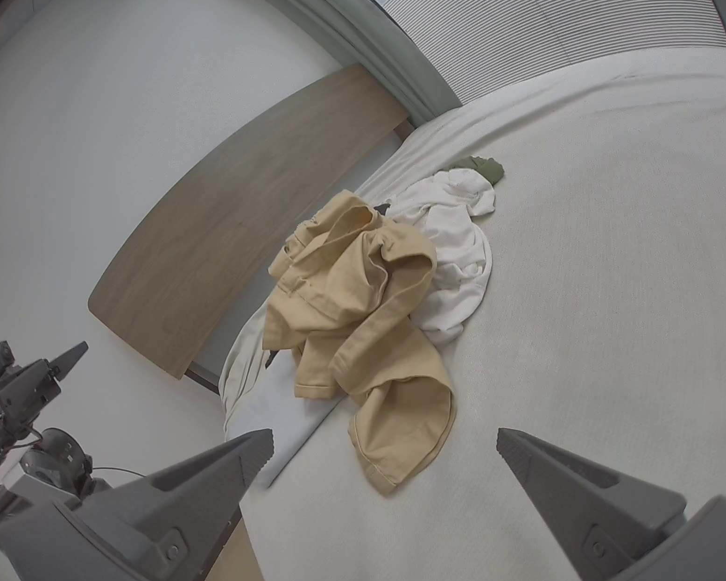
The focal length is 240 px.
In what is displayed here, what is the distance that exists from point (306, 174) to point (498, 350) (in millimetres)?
899

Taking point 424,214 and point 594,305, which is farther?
point 424,214

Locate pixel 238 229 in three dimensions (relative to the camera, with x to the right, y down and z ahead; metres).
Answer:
(-0.405, -0.203, 0.743)

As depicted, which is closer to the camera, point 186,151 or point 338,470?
point 338,470

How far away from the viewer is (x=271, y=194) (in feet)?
2.612

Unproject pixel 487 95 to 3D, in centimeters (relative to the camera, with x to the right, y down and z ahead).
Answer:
(47.7, -79.4, 75.3)

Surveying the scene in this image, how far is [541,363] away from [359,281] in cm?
15.7

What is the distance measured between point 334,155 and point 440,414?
996mm

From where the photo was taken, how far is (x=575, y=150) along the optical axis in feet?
0.737

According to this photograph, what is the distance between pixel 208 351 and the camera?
0.730m

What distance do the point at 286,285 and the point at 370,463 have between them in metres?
0.202

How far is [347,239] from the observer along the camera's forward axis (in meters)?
0.269

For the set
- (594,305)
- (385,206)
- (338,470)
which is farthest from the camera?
(385,206)

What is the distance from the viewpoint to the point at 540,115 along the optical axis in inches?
13.45

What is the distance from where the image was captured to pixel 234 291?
73.4cm

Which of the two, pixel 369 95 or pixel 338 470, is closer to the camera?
pixel 338 470

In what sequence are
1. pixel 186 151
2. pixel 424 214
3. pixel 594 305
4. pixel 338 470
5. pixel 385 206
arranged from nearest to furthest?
pixel 594 305, pixel 338 470, pixel 424 214, pixel 385 206, pixel 186 151

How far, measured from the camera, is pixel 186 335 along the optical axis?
2.157 feet

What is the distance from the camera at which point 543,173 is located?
246 millimetres

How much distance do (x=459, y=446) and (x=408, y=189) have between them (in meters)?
0.356

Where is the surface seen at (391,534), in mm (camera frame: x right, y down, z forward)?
(16, 165, 116)

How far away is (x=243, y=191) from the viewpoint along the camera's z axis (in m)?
0.751

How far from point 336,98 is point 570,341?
1206 millimetres
